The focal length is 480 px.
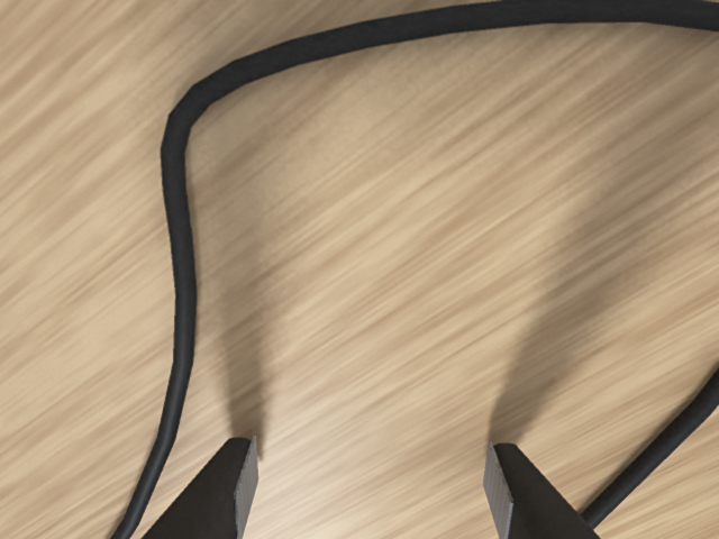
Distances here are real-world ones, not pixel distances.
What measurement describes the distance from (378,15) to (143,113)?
51mm

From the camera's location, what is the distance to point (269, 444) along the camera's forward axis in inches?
5.11

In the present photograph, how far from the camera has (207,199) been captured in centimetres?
10.5

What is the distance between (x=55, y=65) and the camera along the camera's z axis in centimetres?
9.4

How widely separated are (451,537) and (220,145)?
0.419 feet

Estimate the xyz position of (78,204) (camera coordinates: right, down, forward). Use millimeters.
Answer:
(-61, -14, 105)

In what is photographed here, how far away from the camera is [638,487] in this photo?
5.42 inches

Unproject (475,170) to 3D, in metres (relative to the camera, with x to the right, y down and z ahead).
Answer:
(0.025, -0.021, 0.103)

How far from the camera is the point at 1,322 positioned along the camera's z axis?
0.115m

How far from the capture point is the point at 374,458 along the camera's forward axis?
132 millimetres

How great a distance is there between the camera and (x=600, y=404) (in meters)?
0.127

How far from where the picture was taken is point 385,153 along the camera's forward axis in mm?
102

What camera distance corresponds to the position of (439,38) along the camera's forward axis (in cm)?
9.4

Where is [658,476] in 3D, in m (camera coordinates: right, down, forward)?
(0.085, 0.059, 0.136)
